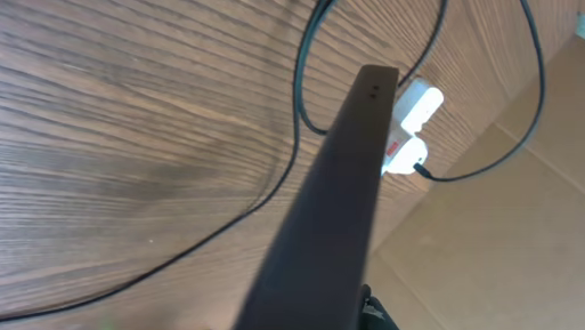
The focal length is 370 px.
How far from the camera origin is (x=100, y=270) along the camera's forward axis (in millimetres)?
329

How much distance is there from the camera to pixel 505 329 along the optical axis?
67.4 centimetres

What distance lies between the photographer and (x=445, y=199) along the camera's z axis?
0.782 meters

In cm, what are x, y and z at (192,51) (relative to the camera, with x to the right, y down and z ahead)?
(-6.2, -7.1, 24.1)

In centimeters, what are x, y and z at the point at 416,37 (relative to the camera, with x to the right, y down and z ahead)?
(12.8, -13.1, 37.6)

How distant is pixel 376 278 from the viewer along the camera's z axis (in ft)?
2.809

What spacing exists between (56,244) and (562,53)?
2.789 feet

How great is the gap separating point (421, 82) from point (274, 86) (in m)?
0.208

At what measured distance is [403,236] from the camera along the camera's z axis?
0.829m

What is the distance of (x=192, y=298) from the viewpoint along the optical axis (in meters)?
0.468

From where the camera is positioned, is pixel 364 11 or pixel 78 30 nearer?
pixel 78 30

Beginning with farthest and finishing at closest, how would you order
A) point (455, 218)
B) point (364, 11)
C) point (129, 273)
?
point (455, 218) > point (129, 273) > point (364, 11)

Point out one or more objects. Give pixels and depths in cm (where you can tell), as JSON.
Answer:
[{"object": "socket", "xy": [413, 129], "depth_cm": 46.1}, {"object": "phone", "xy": [331, 226]}]

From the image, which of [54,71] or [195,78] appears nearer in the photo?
[54,71]

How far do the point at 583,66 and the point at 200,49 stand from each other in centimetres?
74.6

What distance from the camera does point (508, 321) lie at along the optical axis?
0.674m

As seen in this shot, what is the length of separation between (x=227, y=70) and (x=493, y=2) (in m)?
0.342

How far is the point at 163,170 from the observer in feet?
0.968
